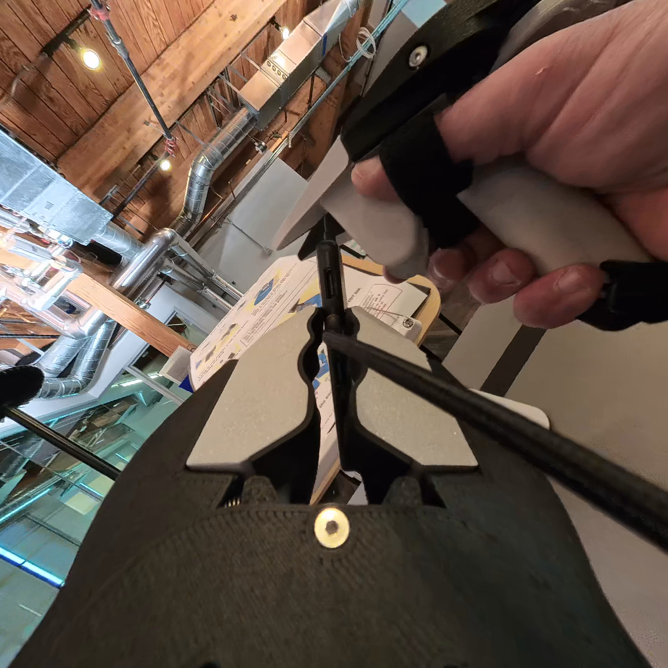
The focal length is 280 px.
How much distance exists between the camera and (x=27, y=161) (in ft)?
4.75

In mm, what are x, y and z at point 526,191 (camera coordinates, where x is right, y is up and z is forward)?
(71, 53, 104)

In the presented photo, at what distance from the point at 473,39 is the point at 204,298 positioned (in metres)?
4.73

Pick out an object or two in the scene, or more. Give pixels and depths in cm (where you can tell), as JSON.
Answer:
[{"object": "black cable", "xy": [470, 397]}, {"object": "slim black hub", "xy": [327, 275], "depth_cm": 14.0}]

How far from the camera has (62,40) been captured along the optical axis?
189.0cm

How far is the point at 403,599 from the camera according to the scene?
41 mm

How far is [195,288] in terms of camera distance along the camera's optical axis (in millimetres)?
4022

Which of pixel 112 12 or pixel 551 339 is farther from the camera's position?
pixel 112 12

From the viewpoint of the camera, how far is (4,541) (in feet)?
14.49

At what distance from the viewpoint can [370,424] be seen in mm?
72

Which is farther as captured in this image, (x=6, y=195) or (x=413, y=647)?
(x=6, y=195)

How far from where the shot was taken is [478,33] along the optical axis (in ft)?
0.28

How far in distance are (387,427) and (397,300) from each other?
27.4 cm

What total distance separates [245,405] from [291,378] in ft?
0.05

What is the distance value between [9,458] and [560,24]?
18.170ft

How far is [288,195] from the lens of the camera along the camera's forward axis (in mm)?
4628

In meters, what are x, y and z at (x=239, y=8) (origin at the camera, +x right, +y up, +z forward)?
(-0.906, 3.113, 2.678)

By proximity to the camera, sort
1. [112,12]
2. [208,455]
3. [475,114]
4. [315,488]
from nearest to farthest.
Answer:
[208,455]
[475,114]
[315,488]
[112,12]
